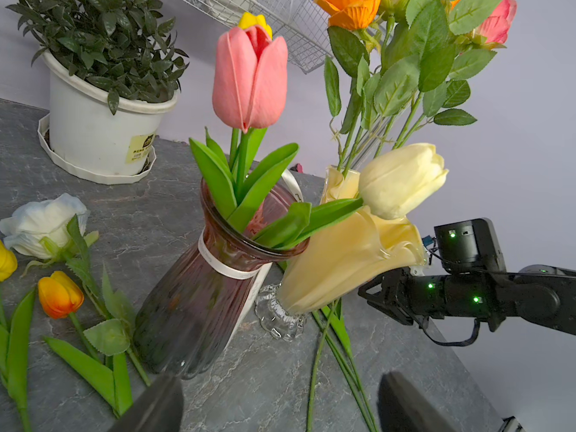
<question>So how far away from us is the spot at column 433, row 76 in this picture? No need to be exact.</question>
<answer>0.34 m</answer>
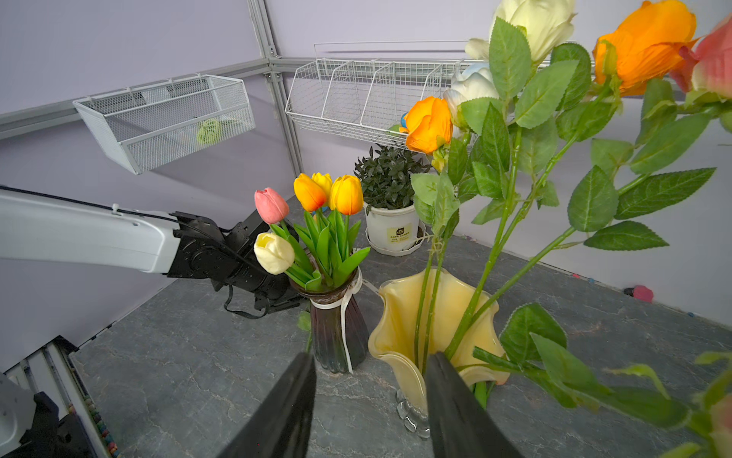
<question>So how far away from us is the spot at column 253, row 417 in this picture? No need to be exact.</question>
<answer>0.06 m</answer>
